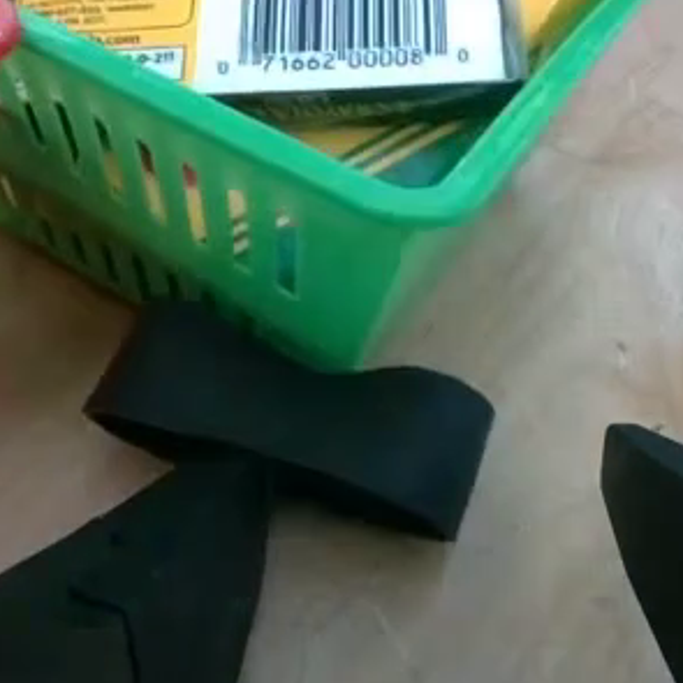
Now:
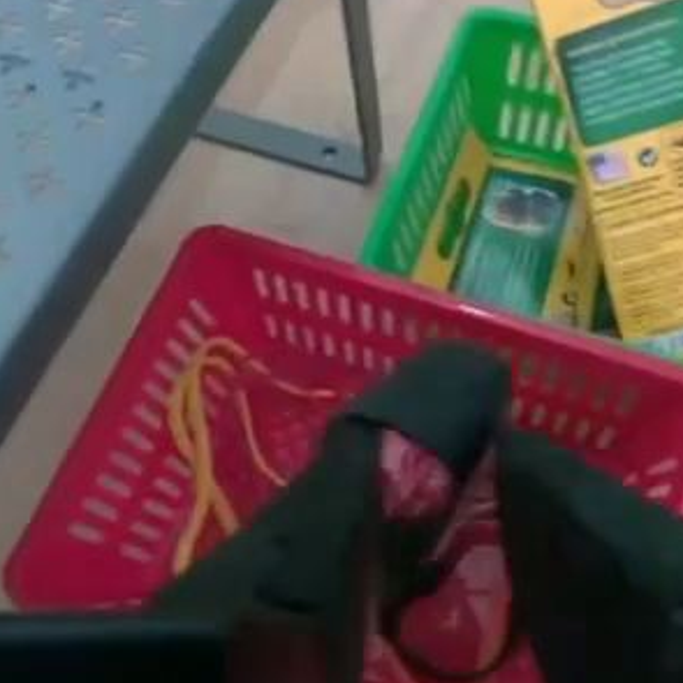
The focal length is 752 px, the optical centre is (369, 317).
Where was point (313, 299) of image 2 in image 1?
out of view
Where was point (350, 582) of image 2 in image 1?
on the gripper
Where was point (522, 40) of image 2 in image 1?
out of view
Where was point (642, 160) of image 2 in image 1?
out of view
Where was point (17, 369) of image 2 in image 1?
out of view
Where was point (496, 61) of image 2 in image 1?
out of view
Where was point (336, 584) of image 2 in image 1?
on the gripper
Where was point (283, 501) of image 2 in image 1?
on the gripper
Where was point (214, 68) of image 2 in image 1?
out of view
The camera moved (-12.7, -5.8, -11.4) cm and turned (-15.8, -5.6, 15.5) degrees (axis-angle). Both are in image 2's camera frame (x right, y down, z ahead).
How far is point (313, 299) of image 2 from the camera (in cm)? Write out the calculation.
Same point in image 1: out of view, so can't triangulate
Estimated depth ≈ 22.3 cm
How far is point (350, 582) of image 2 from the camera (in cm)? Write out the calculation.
Same point in image 1: it moves with the camera, so can't triangulate
Estimated depth ≈ 7.2 cm
